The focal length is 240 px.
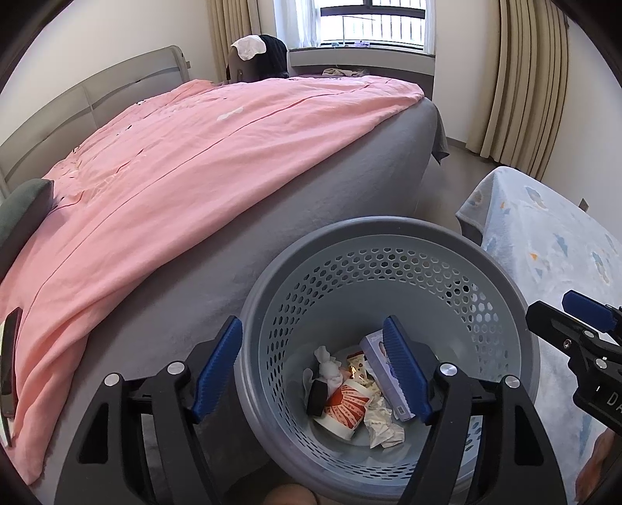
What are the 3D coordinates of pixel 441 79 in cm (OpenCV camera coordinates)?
(99.0, -143.2, 121.7)

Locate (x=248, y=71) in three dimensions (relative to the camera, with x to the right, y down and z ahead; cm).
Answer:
(-47.8, -145.6, 131.2)

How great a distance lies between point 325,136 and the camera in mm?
319

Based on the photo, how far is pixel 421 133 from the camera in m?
0.571

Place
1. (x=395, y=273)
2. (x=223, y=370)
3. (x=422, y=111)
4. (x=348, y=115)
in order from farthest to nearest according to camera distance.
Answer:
(x=422, y=111)
(x=348, y=115)
(x=395, y=273)
(x=223, y=370)

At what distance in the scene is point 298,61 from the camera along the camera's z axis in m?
1.785

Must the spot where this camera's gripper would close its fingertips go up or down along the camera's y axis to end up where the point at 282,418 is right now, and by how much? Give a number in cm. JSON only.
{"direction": "down", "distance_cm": 8.3}

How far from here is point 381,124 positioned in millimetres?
443

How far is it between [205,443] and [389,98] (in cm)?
76.0

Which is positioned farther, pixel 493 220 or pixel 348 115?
pixel 348 115

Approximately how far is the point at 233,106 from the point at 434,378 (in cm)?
49.8

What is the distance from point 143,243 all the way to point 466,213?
67.1 cm

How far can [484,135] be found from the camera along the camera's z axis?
1.253 meters

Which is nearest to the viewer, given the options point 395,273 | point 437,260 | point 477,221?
point 437,260

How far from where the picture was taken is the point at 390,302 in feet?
1.052

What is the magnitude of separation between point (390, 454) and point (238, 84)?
1602mm

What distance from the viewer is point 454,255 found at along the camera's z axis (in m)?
0.229

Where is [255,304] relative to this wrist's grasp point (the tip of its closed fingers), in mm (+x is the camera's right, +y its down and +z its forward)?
(-44, -4, 52)

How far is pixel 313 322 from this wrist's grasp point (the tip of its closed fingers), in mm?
166

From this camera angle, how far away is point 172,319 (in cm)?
17.0

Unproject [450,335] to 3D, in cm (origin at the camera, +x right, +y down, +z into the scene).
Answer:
(18.2, 9.2, 26.7)

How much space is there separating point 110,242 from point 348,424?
1.162ft

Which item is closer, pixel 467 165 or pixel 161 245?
pixel 161 245

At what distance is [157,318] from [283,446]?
141mm

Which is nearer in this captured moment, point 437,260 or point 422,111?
point 437,260

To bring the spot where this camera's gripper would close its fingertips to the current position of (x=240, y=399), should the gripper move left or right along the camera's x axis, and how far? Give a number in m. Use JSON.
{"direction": "left", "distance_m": 0.047}

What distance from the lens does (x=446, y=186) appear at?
1.162 m
